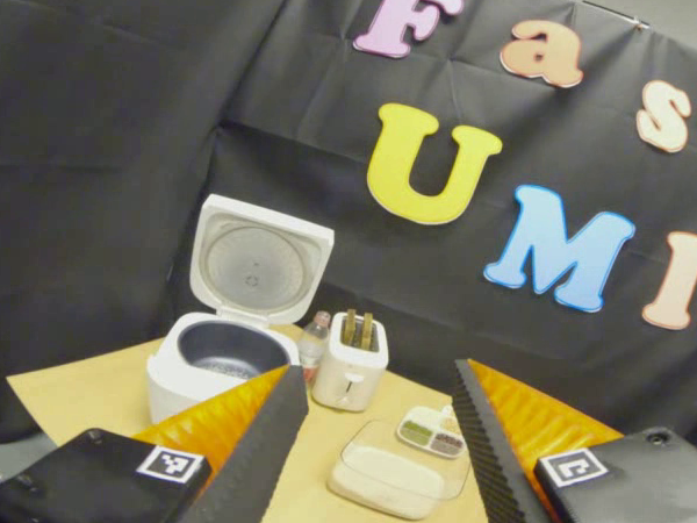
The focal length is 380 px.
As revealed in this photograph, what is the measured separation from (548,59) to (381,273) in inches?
34.35

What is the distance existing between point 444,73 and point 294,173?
0.568 meters

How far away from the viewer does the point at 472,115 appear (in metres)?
0.903

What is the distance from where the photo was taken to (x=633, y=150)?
2.448 ft

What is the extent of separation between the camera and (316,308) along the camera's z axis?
1172 millimetres

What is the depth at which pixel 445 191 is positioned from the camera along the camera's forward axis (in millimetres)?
959

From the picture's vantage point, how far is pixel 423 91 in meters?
0.942

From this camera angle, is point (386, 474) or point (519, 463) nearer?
point (519, 463)

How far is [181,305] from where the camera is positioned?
4.143 feet

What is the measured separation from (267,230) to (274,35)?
3.085ft

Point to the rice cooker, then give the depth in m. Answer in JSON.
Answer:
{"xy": [220, 357], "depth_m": 0.757}

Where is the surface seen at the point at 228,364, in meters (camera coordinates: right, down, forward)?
(-0.262, 0.259, 0.756)

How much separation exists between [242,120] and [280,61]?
0.880ft

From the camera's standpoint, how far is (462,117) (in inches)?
35.99

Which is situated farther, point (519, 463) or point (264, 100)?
point (264, 100)

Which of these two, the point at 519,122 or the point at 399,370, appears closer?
the point at 519,122

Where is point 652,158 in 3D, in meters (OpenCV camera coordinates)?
(0.827, -0.286, 0.726)

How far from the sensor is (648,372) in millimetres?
760
